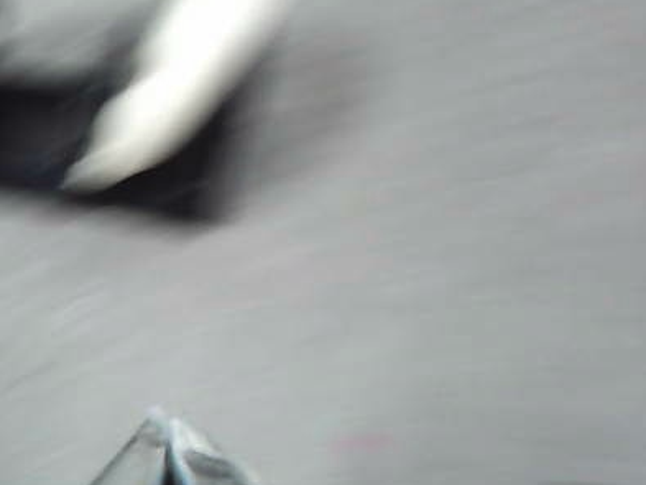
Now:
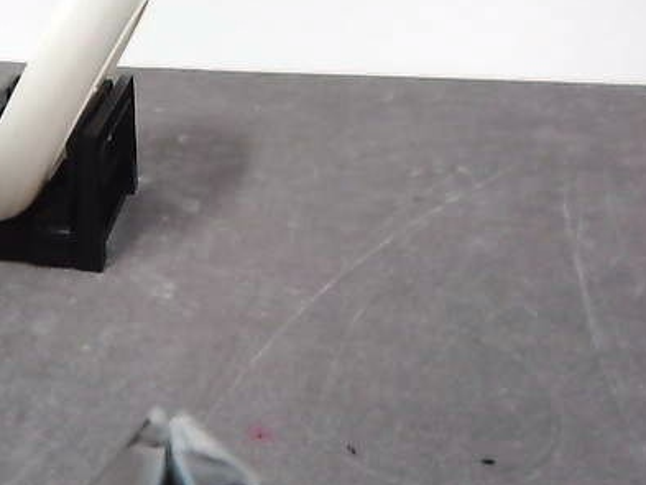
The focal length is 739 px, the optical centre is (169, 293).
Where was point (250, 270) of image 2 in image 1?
[379, 233]
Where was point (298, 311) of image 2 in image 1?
[428, 289]
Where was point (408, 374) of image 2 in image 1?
[541, 376]
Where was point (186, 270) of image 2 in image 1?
[312, 229]
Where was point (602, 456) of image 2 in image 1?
out of view
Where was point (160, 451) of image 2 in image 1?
on the gripper
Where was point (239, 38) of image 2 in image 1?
out of view
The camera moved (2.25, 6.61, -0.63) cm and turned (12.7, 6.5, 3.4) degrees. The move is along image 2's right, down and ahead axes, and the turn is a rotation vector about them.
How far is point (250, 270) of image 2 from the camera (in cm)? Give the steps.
Match in image 1: (379, 233)
Lens distortion: small
Without the rotation = (379, 233) rotated by (-12.7, -6.5, -3.4) degrees = (292, 387)
Disparity in y = 387 - 270 = 117 px
Pixels from centre = 387 - 293 = 94 px
Depth = (focal length * move down - pixels from centre * move ahead) / disparity = (739 * 6.61 - 94 * (-0.63)) / 117 = (4884.79 - (-59.22)) / 117 = 4944.01 / 117 = 42.3 cm
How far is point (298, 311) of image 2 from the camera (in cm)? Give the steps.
Match in image 1: (428, 289)
Lens distortion: small
Without the rotation = (428, 289) rotated by (-12.7, -6.5, -3.4) degrees = (345, 440)
Disparity in y = 440 - 311 = 129 px
Pixels from centre = 440 - 293 = 147 px
Depth = (focal length * move down - pixels from centre * move ahead) / disparity = (739 * 6.61 - 147 * (-0.63)) / 129 = (4884.79 - (-92.61)) / 129 = 4977.4 / 129 = 38.6 cm
